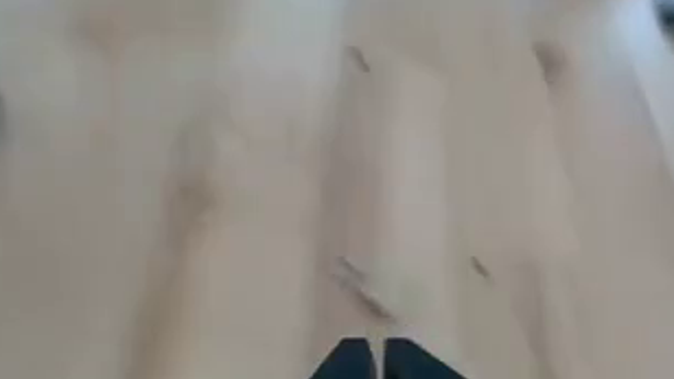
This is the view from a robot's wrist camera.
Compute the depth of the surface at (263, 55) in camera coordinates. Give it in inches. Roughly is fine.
12in

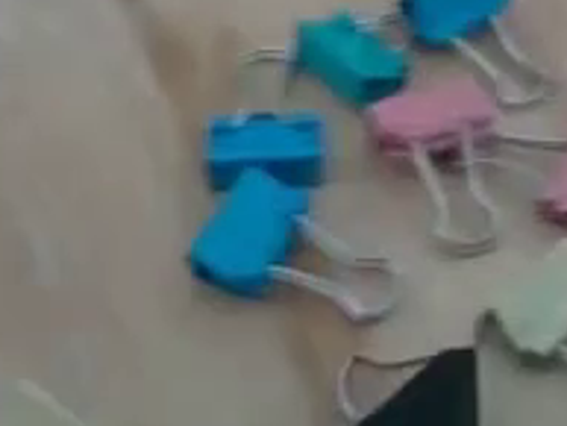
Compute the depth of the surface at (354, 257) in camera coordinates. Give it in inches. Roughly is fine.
5in

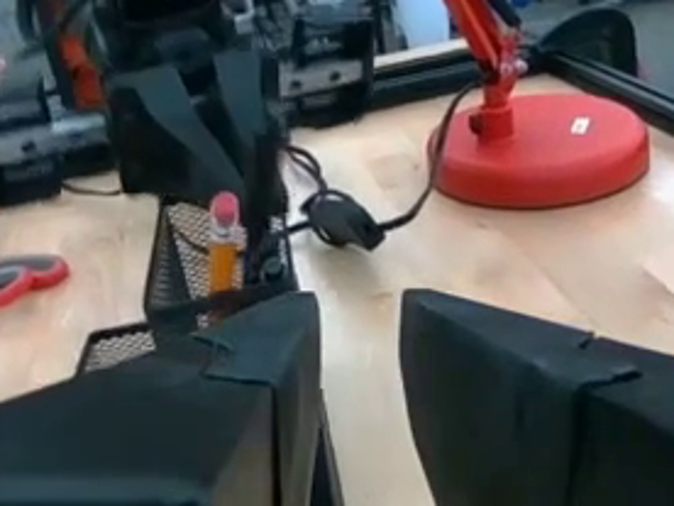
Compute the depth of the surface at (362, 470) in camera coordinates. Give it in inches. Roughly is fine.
13in

